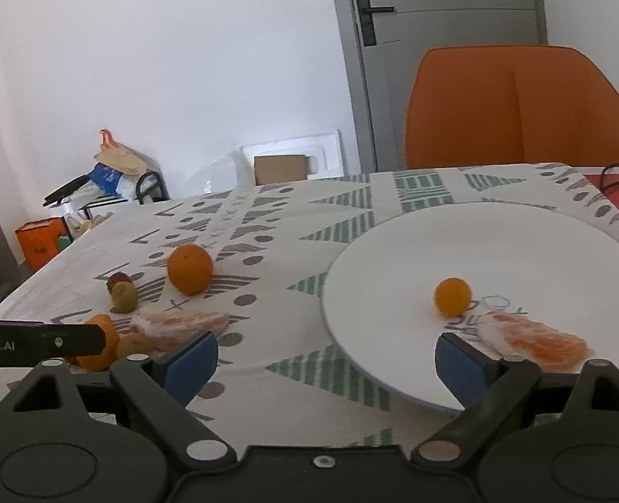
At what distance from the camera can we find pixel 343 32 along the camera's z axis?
1.458 meters

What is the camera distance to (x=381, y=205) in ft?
1.355

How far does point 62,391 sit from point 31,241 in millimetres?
2744

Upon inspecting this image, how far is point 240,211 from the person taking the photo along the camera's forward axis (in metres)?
0.487

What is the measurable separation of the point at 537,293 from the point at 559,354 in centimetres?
7.1

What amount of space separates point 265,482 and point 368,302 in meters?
0.203

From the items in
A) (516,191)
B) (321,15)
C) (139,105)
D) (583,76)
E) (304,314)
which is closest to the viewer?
(304,314)

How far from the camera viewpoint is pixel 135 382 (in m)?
0.078

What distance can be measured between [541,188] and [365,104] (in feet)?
4.375

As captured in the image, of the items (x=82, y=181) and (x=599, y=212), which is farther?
(x=82, y=181)

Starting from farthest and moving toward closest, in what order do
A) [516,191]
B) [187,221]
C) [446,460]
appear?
[187,221] → [516,191] → [446,460]

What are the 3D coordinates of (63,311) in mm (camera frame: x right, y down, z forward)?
(-249, 61, 341)

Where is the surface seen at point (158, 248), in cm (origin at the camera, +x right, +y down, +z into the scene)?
(-17.3, -0.3, 43.3)

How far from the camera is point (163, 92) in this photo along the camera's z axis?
1.727 m

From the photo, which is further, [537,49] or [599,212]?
[537,49]

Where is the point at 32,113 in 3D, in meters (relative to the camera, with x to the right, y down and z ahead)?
(-1.708, -0.827, 1.884)

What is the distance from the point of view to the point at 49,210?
2130mm

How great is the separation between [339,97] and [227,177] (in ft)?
1.960

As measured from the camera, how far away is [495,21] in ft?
4.287

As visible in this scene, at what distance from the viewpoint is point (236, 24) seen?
1.516 metres

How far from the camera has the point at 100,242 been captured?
50.2cm

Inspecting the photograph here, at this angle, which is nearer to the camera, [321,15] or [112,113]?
[321,15]

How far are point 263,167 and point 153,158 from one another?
620 millimetres
